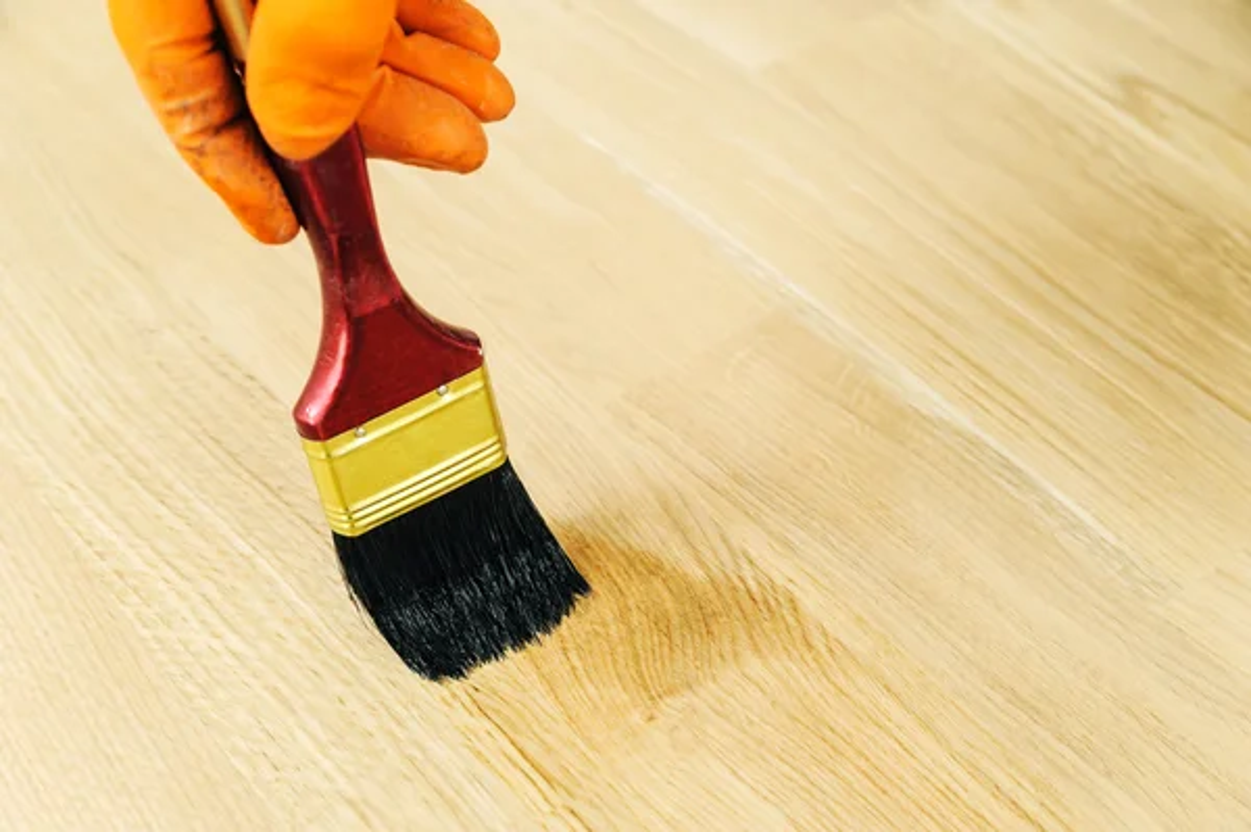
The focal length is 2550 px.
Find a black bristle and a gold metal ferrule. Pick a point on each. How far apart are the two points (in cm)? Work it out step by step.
Black bristle: at (463, 576), depth ≈ 69.5 cm
Gold metal ferrule: at (409, 455), depth ≈ 67.1 cm
Difference in the image plane ≈ 3.6 cm
Depth difference = 69.5 − 67.1 = 2.4 cm
Straight-line distance = √(difference in the image plane² + depth difference²) = √(3.6² + 2.4²) = 4.3 cm
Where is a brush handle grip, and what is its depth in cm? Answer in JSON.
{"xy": [363, 303], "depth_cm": 64.2}
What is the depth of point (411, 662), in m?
0.697
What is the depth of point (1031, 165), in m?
0.847
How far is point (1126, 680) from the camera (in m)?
0.690
